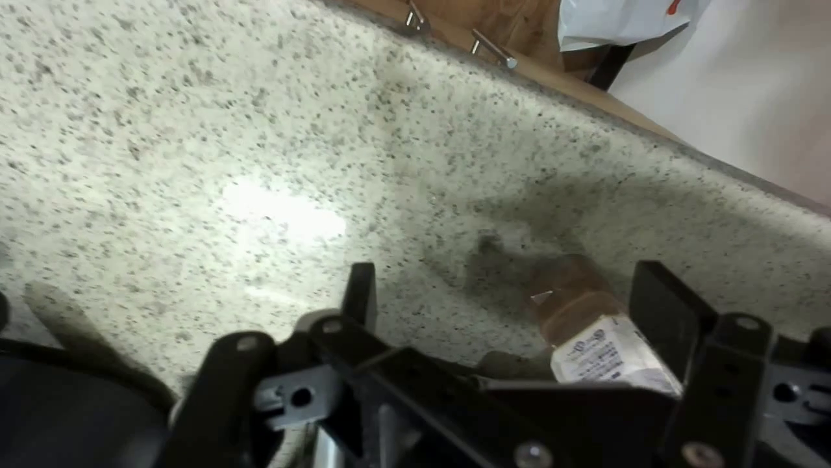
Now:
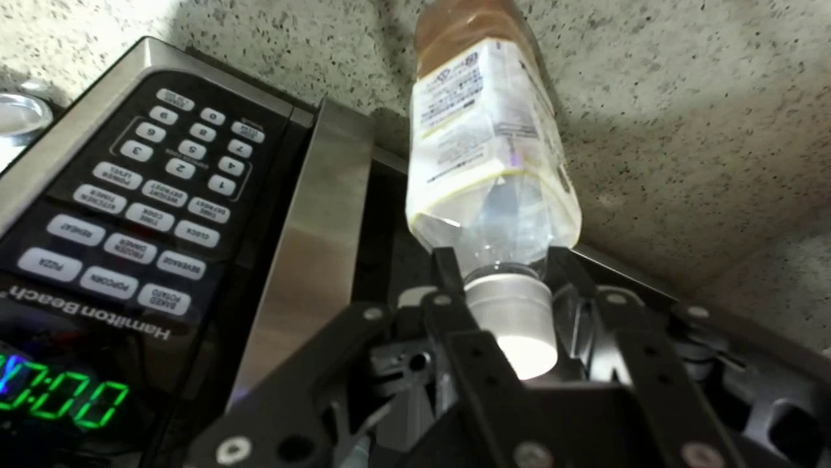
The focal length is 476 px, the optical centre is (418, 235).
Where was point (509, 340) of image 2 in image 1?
out of view
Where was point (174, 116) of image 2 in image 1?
hidden
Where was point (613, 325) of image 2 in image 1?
on the gripper
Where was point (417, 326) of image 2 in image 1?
on the gripper
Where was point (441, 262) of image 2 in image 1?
moved
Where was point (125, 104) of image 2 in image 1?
hidden
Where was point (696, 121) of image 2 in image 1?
hidden
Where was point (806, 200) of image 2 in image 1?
out of view
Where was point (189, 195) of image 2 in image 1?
out of view
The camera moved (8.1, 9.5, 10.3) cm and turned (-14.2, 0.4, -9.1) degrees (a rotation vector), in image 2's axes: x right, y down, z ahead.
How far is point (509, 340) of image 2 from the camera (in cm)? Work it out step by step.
In image 1: out of view, so can't triangulate
Depth by eye ≈ 14.6 cm
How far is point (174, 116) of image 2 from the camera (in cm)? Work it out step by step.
In image 1: hidden, so can't triangulate
Depth by eye ≈ 23.8 cm
